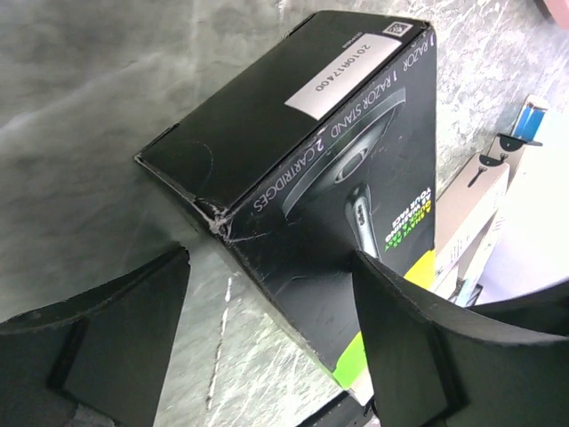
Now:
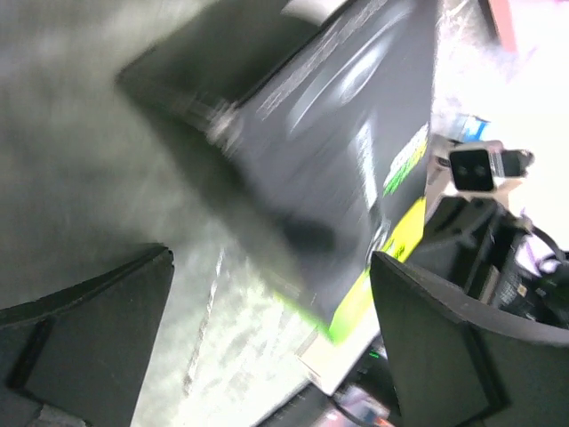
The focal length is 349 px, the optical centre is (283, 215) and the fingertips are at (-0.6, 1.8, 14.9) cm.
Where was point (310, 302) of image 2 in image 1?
[312, 349]
